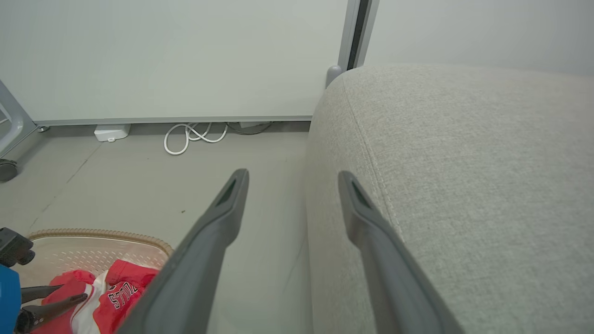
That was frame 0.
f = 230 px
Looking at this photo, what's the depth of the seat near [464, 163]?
~17.9 cm
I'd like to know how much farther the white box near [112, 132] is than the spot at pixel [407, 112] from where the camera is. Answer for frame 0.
~47.2 cm
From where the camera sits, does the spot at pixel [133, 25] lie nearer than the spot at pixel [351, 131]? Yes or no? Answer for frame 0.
no
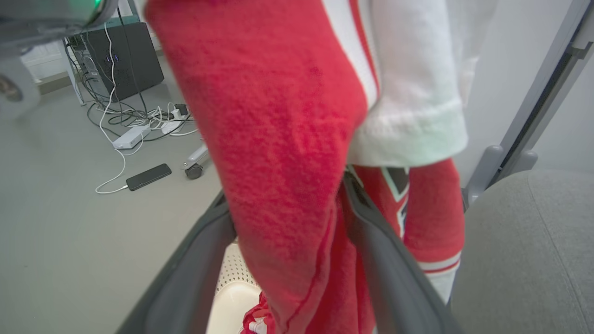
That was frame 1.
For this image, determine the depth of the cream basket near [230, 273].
~52.1 cm
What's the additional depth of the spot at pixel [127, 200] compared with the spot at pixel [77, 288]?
~25.0 cm
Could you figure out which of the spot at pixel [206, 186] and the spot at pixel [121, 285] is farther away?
the spot at pixel [206, 186]
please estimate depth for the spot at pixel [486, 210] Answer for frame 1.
~37.7 cm
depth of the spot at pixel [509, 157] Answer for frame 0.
~18.0 cm
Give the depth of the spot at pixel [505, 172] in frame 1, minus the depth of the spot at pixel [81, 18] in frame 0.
11.3 cm
